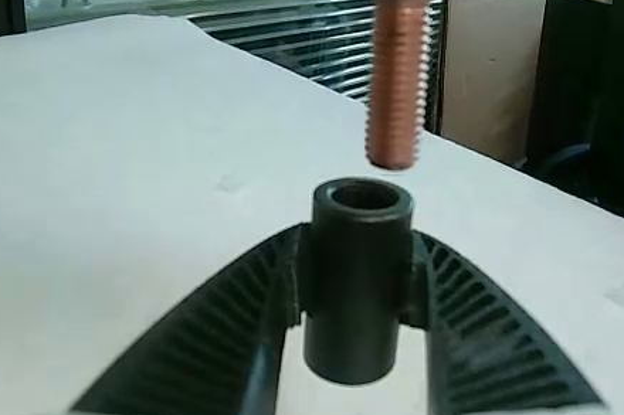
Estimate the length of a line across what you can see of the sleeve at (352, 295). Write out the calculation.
True size ≈ 4.3 cm
Opposite edges: (344, 385), (363, 177)
Size in pixels = √((363 − 344)² + (385 − 177)²) = 209 px
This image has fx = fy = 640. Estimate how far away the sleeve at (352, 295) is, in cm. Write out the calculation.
Distance = focal length × true size / size in pixels = 640 × 4.3 / 209 = 13.2 cm
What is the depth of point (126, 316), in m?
0.304
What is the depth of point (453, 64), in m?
1.202
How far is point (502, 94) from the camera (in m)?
1.405
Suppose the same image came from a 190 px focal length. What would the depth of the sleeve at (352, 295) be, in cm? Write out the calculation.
Distance = focal length × true size / size in pixels = 190 × 4.3 / 209 = 3.9 cm
